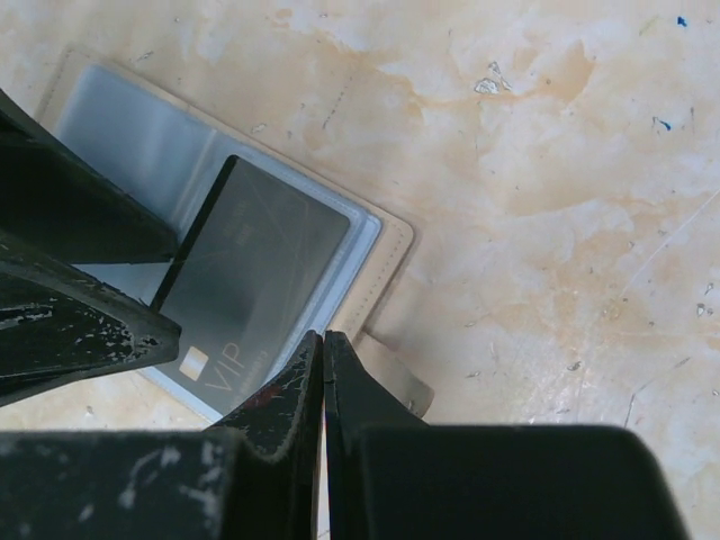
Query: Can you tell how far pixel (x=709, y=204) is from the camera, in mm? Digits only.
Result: 159
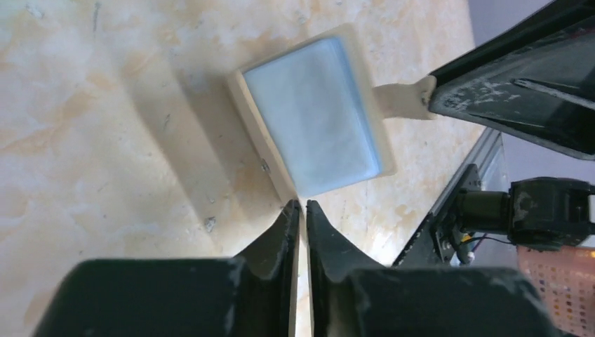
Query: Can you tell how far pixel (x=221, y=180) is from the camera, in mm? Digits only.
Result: 188
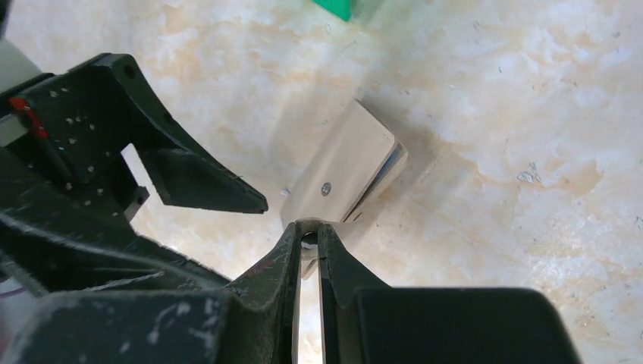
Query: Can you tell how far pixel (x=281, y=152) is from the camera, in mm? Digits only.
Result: 269
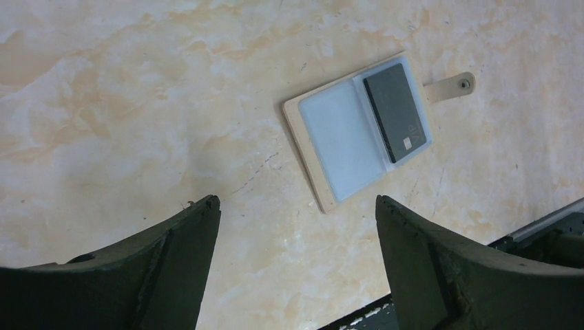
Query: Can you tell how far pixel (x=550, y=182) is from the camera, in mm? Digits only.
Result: 435
